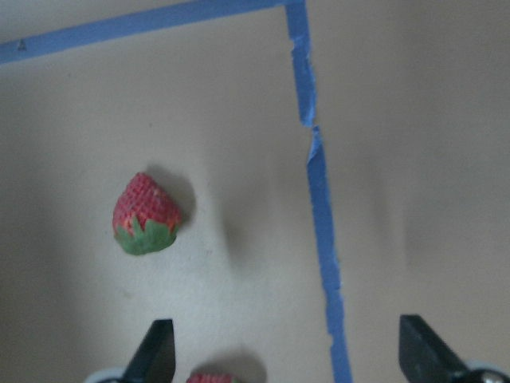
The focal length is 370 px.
Edge to edge, how wide is the strawberry seen at <146, 223> (cm)? Just the number.
=> 3.3
Distance of the strawberry seen at <146, 223> from the lens (cm)? Just the number.
=> 16.7
